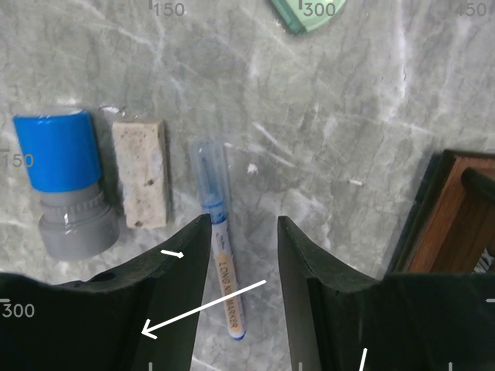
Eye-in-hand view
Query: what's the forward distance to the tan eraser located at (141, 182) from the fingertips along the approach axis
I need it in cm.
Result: 1.0 cm
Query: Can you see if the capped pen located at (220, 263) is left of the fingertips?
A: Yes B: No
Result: A
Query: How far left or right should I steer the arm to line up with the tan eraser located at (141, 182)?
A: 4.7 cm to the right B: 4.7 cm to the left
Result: B
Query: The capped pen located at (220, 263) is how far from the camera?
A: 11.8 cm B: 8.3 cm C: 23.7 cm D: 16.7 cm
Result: D
